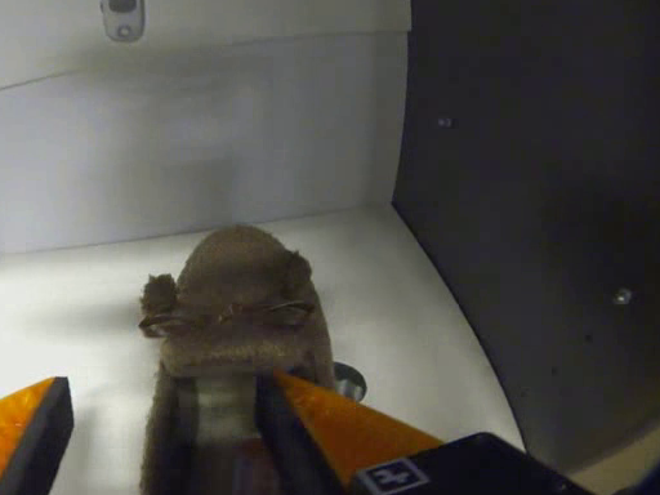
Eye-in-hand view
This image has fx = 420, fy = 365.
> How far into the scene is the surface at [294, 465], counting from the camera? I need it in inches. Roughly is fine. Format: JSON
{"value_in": 4}
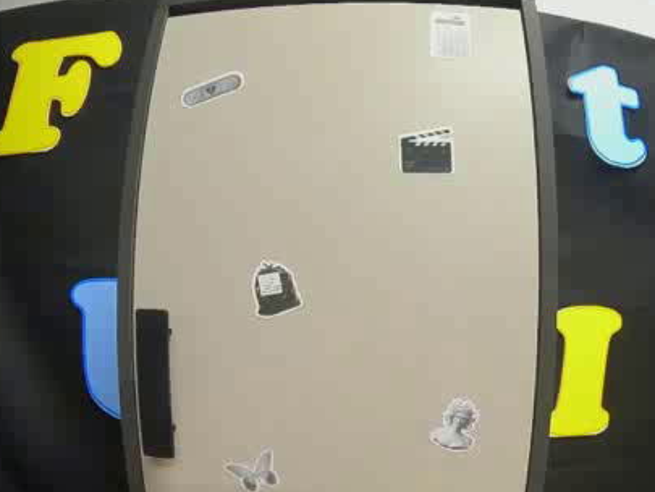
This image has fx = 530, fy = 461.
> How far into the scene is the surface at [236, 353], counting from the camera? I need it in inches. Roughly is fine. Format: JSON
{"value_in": 18}
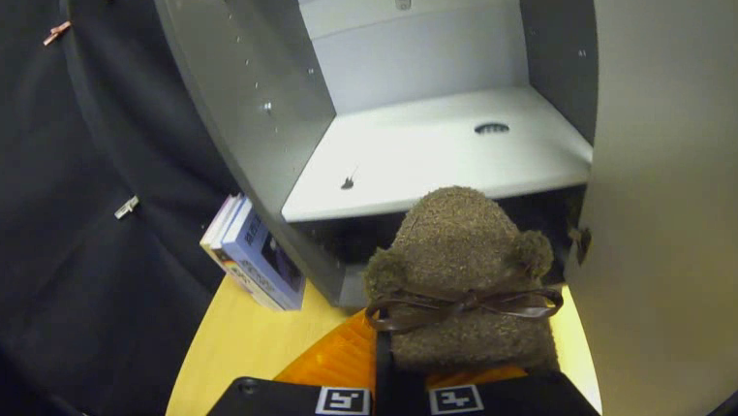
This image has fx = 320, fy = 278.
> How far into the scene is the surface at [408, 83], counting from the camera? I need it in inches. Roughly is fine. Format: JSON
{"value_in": 19}
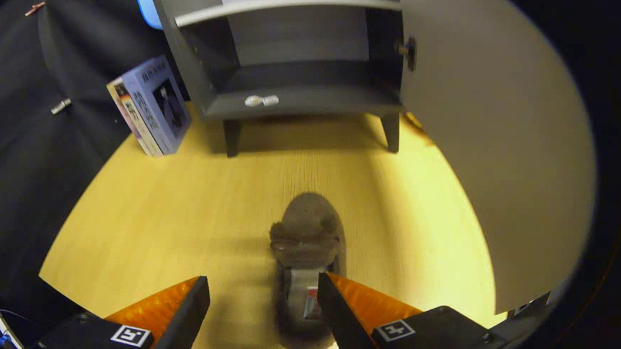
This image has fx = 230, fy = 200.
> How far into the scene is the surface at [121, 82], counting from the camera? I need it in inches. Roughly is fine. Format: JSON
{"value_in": 13}
